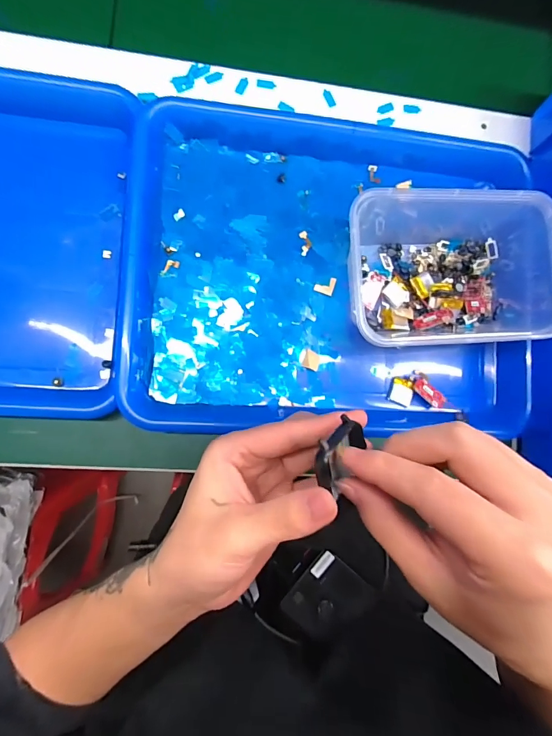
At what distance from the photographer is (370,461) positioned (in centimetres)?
17.8

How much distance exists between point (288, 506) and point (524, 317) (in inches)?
10.50

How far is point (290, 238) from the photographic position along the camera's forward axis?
0.314 meters

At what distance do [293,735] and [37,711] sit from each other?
173 mm

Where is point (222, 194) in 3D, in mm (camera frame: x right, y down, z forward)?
(-43, -140, 308)

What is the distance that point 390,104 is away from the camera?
341 millimetres

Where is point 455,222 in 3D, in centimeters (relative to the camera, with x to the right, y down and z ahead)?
(15.6, -12.6, 33.1)

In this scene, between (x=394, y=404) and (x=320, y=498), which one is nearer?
(x=320, y=498)

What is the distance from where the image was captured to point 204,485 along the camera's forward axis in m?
0.211

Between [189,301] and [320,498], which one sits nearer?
[320,498]

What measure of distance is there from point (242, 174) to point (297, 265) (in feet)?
0.285

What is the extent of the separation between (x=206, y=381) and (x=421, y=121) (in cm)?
30.3

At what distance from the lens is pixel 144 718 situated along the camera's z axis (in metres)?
0.267

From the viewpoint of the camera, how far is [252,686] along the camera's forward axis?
29.1 centimetres

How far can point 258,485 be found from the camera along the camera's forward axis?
0.236 m

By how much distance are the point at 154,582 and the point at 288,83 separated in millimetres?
393

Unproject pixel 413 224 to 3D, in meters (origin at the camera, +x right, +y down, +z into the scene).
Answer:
(0.121, -0.125, 0.332)

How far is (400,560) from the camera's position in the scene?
182mm

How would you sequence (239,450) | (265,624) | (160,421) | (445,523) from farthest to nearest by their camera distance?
(265,624) > (160,421) > (239,450) > (445,523)

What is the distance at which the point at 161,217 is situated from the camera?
0.301 m

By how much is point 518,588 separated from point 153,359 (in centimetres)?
25.4

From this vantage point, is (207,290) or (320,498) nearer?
(320,498)

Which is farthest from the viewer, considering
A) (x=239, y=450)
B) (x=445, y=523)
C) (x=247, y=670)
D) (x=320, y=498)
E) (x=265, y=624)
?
(x=265, y=624)
